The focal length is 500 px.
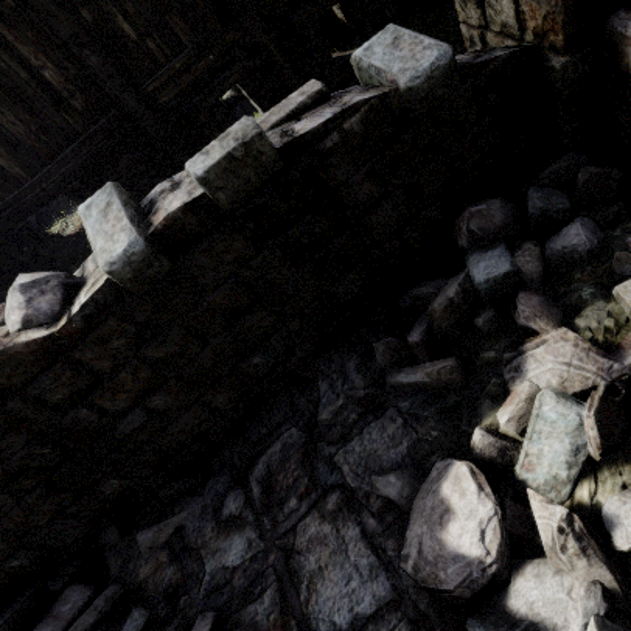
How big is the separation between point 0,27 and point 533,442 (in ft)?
28.7

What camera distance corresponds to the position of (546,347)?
3.28 meters

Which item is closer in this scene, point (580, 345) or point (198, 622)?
point (580, 345)

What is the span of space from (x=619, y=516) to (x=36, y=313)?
4.05 meters

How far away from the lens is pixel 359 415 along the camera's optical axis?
4.55 metres

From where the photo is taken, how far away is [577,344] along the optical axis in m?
3.08

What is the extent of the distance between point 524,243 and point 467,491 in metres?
2.08

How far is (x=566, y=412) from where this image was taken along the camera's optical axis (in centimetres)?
304

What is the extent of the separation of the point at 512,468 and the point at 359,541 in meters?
1.39

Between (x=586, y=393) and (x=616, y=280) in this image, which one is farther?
(x=616, y=280)

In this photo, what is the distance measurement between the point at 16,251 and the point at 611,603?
976 centimetres

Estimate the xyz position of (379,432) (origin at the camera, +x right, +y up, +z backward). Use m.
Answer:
(0.60, -1.05, -4.36)

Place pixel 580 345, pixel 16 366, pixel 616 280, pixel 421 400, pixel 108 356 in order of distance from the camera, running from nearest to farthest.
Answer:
1. pixel 580 345
2. pixel 616 280
3. pixel 16 366
4. pixel 108 356
5. pixel 421 400

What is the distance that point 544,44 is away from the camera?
3822mm

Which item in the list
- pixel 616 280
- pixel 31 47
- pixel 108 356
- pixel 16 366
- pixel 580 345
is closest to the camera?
pixel 580 345

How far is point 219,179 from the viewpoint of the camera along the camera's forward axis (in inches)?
133

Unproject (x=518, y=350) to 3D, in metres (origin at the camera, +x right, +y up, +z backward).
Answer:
(1.52, -0.27, -3.52)

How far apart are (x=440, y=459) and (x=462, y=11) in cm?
397

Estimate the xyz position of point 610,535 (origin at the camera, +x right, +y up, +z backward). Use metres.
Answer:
(1.77, -1.32, -2.75)

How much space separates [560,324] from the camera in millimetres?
3457

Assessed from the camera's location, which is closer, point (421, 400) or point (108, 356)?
point (108, 356)

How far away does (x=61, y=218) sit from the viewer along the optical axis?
13.3 metres

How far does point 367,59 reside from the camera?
12.9ft
